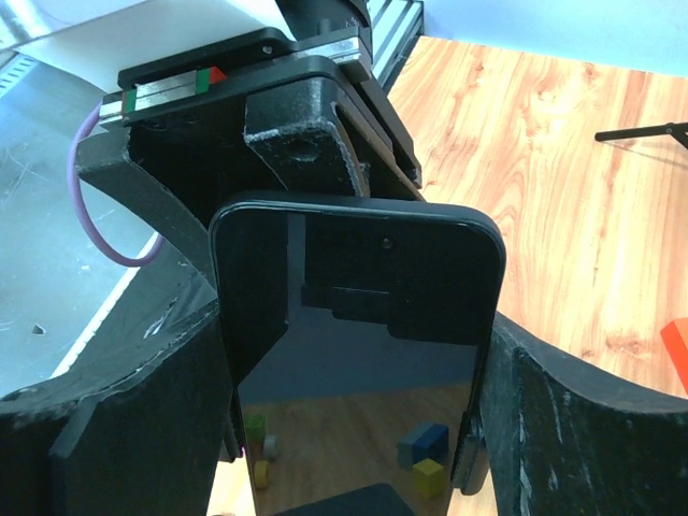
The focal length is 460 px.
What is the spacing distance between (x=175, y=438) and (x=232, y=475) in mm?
278

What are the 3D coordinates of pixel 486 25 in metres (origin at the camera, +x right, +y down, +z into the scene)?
(0.180, -0.294, 0.566)

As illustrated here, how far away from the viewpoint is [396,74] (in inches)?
21.49

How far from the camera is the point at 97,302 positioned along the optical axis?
0.440m

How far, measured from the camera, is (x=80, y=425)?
71mm

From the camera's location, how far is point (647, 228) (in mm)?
384

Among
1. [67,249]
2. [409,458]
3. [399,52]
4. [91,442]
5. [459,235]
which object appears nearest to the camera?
[91,442]

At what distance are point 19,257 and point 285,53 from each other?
0.484m

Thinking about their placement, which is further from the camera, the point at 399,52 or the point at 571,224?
the point at 399,52

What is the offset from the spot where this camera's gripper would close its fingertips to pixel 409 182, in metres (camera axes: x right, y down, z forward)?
(0.018, -0.044, 0.012)

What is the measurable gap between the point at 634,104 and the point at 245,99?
1.605ft

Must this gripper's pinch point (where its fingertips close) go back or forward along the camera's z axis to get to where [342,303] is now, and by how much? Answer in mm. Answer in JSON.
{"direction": "back", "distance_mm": 33}

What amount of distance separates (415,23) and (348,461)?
588 mm

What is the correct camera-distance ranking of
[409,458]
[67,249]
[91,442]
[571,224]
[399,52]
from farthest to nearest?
[399,52]
[67,249]
[571,224]
[409,458]
[91,442]

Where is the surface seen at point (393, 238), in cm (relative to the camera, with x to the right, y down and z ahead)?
(1.2, -0.5, 10.4)

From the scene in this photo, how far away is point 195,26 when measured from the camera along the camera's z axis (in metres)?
0.109

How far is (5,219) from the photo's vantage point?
51.1 centimetres

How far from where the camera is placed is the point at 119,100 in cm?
13.1

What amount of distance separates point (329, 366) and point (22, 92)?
69.1cm

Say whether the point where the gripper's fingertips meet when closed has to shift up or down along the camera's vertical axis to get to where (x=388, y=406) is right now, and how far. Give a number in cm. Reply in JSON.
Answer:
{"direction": "down", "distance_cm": 2.6}

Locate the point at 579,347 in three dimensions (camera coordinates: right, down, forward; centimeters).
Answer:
(18.4, 7.0, 34.6)

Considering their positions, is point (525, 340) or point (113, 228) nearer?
point (525, 340)

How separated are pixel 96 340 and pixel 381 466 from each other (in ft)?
1.161

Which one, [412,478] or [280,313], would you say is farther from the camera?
[412,478]

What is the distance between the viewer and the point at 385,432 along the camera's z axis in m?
0.141

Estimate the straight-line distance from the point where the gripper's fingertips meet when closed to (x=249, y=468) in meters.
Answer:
0.063

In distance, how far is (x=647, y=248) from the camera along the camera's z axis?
375mm
